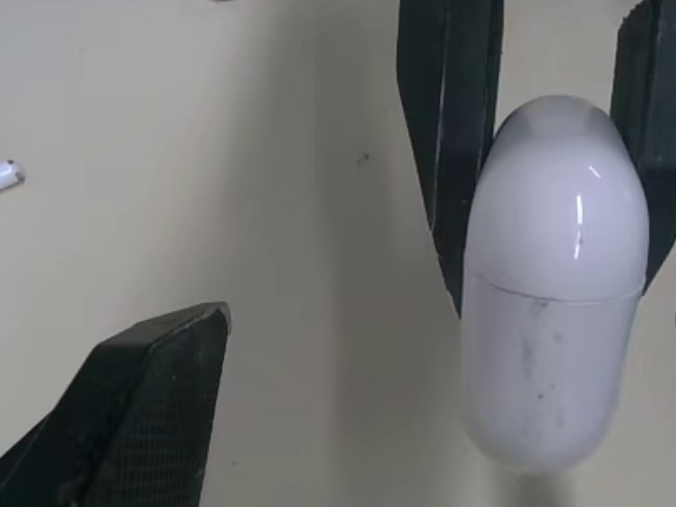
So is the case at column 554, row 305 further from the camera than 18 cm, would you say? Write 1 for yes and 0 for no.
0
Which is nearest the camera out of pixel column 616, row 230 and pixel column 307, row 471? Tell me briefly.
Pixel column 616, row 230 is closer to the camera.
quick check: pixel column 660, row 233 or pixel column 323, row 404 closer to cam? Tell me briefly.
I'd say pixel column 660, row 233.
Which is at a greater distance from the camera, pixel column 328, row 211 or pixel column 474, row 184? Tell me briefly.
I think pixel column 328, row 211.
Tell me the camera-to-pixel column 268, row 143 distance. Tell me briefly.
Its depth is about 19.5 cm.
